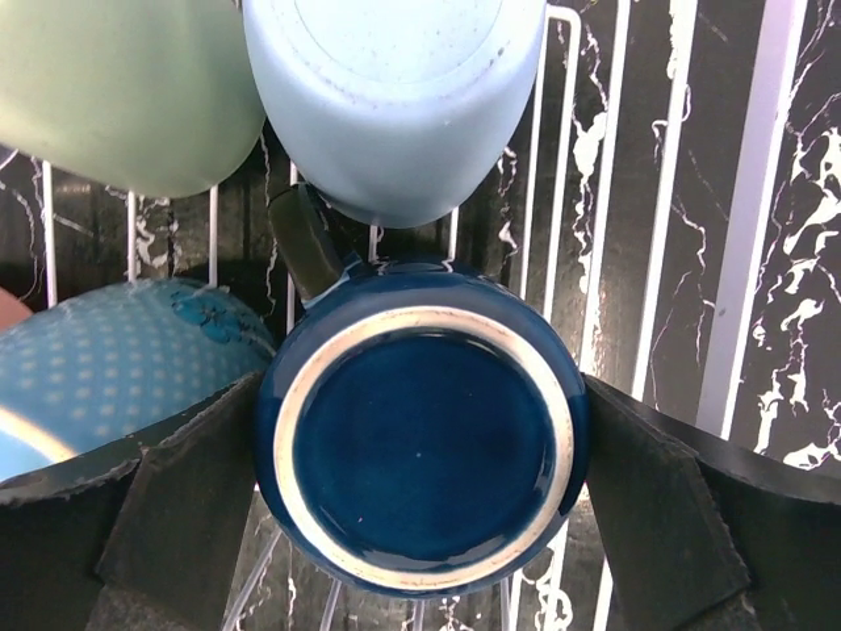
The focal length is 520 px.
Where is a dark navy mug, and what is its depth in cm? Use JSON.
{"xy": [422, 410], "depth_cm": 11.6}
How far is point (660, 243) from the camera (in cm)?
23.5
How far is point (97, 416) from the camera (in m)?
0.103
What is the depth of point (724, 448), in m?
0.091
